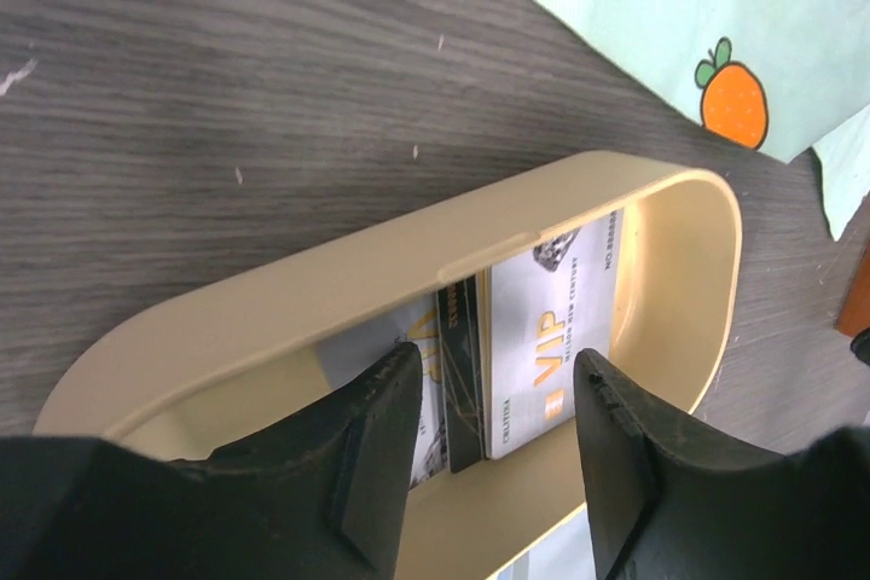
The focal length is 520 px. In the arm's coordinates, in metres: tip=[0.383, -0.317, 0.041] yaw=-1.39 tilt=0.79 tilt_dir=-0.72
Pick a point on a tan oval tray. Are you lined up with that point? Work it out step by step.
Tan oval tray: pixel (203, 369)
Going straight down, the gripper lands at: (481, 346)
Offset right in the image: about -0.072 m
Offset up in the image: about 0.033 m, ignoring height (the point only appears below the landing spot because of the viewpoint)
Image right, in the arm's axes = (cos(yaw), sin(yaw)) = (cos(-1.39), sin(-1.39)) = (0.180, -0.984)
Image up, in the arm's axes = (-sin(yaw), cos(yaw)) = (0.984, 0.180)
Move = offset right * image right + offset up * image up = -0.072 * (0.180, -0.984) + 0.033 * (0.984, 0.180) = (0.020, 0.077) m
Target = tip + move = (0.383, -0.317) + (0.020, 0.077) = (0.403, -0.240) m
Length of the move = sqrt(0.020^2 + 0.077^2) = 0.080 m
Lined up (within 0.02 m)? 0.080 >= 0.02, so no
